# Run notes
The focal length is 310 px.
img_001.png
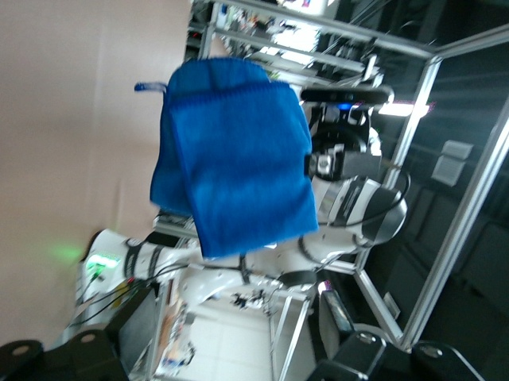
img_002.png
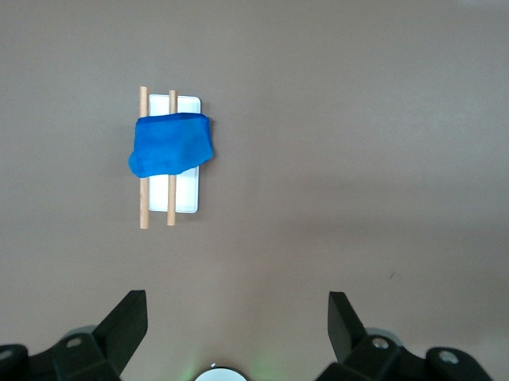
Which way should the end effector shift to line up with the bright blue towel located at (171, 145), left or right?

left

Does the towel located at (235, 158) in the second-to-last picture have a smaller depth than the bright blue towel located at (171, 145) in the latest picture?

yes

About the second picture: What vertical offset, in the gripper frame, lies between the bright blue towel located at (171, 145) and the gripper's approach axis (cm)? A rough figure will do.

up by 11 centimeters

